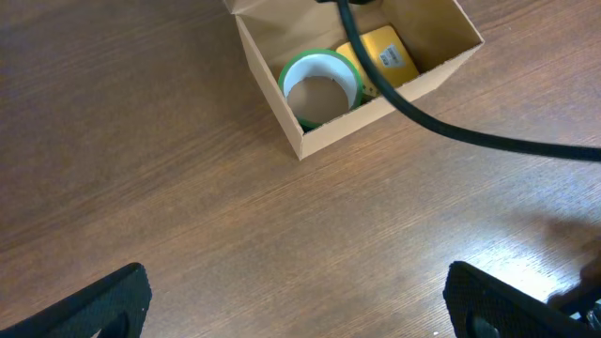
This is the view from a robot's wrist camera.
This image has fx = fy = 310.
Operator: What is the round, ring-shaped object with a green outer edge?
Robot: It is a roll of tape.
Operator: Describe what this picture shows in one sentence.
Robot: An open cardboard box holding a roll of tape and a yellow item with a pale label sits on a brown wooden surface, with a dark cable in front and two dark gripper fingers at the bottom edge.
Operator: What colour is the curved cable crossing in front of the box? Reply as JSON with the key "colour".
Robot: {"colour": "black"}
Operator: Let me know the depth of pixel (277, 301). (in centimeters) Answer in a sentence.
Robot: From the look of it, pixel (277, 301) is 33.6 cm from the camera.
